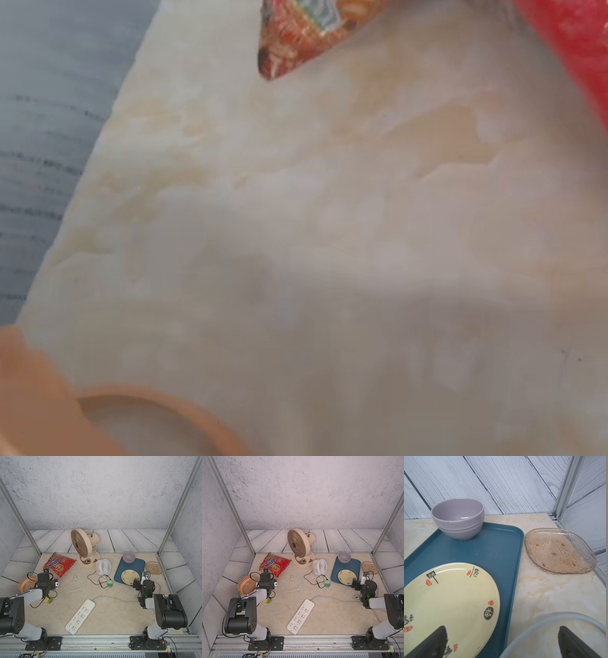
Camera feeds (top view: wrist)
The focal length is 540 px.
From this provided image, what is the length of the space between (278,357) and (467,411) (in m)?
0.062

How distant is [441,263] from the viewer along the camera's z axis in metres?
0.165

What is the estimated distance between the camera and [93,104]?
30.4cm

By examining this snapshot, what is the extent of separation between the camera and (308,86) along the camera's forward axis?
0.718 ft

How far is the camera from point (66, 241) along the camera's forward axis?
23.4 cm

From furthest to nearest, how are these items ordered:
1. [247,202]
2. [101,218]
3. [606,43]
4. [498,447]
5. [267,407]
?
[101,218] → [247,202] → [267,407] → [498,447] → [606,43]

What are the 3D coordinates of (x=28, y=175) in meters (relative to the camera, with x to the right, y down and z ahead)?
(-0.122, -0.021, 0.281)

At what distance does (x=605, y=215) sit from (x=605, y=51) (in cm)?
5.3

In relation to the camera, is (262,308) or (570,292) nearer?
(570,292)

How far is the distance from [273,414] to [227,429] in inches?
0.58

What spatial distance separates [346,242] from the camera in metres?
0.182

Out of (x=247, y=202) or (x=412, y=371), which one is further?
(x=247, y=202)

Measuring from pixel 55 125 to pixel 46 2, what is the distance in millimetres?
56

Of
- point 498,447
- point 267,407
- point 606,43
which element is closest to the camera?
point 606,43

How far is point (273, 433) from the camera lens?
16.4cm

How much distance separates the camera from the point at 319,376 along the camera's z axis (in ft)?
0.543

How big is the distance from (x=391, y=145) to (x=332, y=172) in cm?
2.3

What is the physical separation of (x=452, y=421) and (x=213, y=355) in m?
0.081

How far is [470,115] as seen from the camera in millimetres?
182

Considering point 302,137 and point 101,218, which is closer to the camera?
point 302,137

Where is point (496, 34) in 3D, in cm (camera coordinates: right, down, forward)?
(7.1, -6.6, 19.2)

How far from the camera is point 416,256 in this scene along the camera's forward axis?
0.169 m

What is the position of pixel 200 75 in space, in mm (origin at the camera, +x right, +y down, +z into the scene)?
(-41, -59, 248)
